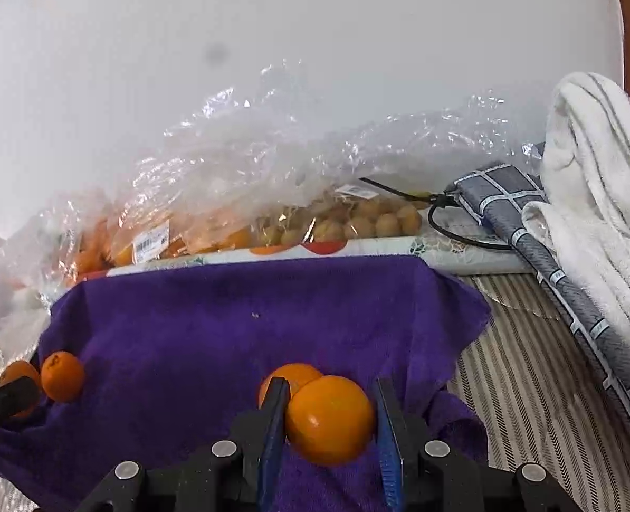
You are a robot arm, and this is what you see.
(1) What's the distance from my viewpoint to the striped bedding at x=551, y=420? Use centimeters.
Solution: 13.2 cm
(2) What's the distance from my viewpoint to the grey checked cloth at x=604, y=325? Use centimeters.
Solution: 12.6 cm
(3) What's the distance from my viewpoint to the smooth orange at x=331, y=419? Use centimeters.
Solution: 8.8 cm
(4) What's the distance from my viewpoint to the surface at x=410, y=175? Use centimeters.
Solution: 27.9 cm
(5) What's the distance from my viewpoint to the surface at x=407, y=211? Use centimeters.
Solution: 29.4 cm
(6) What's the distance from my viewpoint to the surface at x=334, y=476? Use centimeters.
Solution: 13.1 cm
